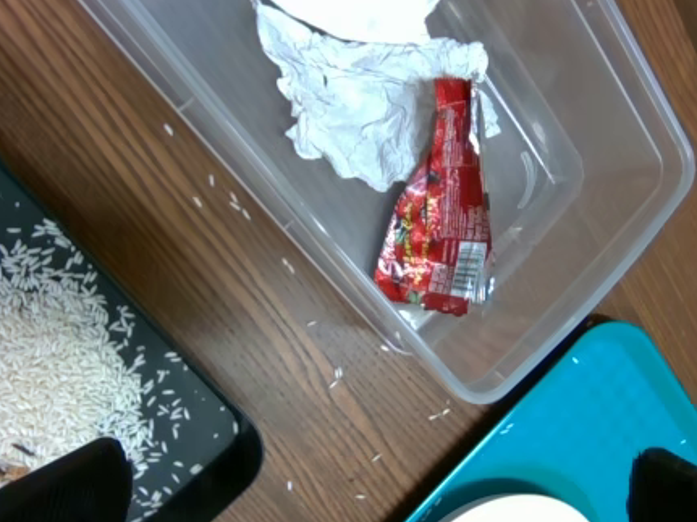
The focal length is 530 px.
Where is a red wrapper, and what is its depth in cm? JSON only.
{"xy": [435, 251], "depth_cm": 31.4}
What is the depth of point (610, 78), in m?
0.275
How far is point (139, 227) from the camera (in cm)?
28.1
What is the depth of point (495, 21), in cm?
33.0
